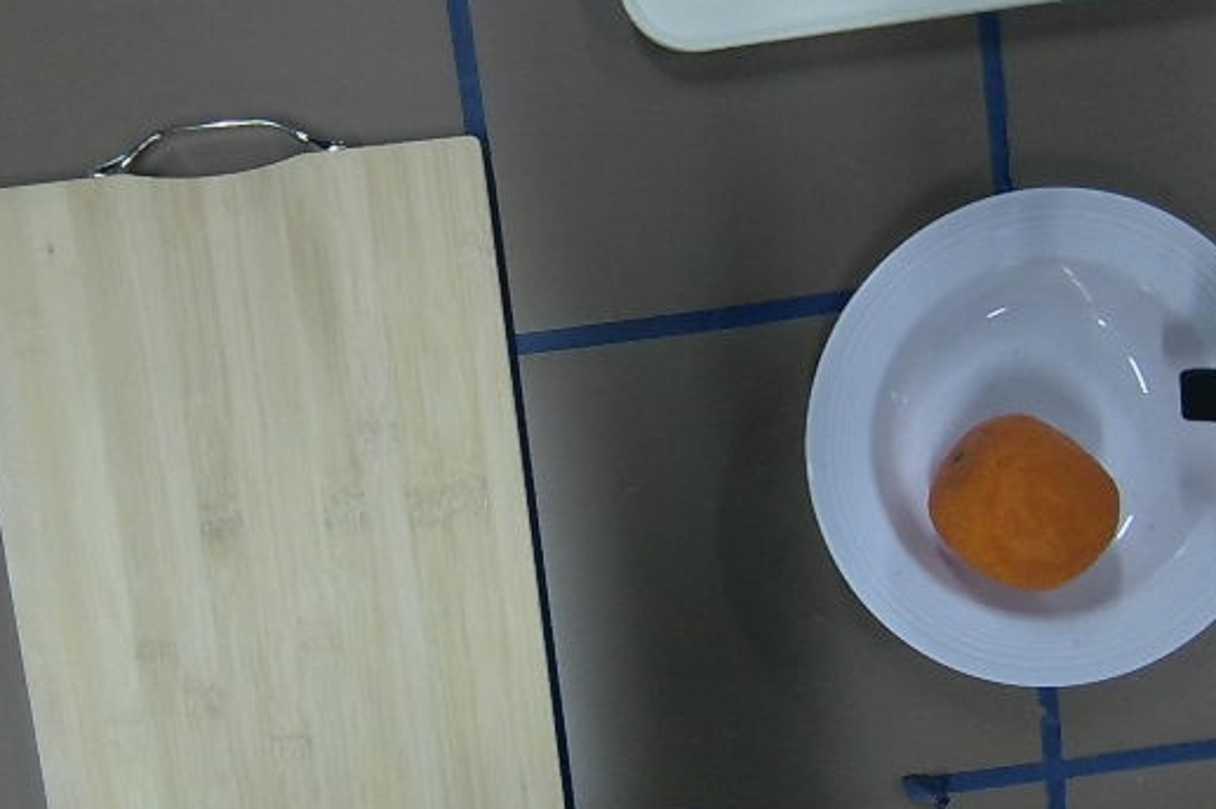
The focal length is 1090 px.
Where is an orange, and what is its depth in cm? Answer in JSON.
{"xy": [1024, 504], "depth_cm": 46.4}
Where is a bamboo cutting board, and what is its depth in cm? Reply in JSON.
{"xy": [245, 370], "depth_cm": 50.1}
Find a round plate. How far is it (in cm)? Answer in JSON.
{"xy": [1054, 304], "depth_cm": 50.4}
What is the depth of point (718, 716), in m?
0.530
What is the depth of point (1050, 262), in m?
0.493
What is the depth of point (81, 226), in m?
0.493
